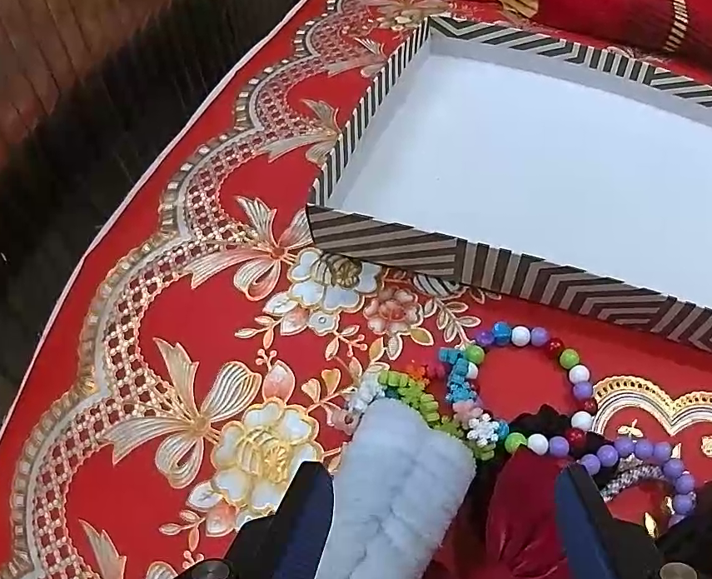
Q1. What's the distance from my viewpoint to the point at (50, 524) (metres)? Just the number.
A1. 0.211

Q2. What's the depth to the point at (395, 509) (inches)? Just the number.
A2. 6.5

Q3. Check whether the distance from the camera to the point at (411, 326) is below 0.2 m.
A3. No.

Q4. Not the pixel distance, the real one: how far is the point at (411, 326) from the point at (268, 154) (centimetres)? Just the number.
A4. 16.4

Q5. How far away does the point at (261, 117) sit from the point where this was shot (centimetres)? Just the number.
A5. 36.2

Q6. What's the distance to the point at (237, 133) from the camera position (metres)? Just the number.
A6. 0.354

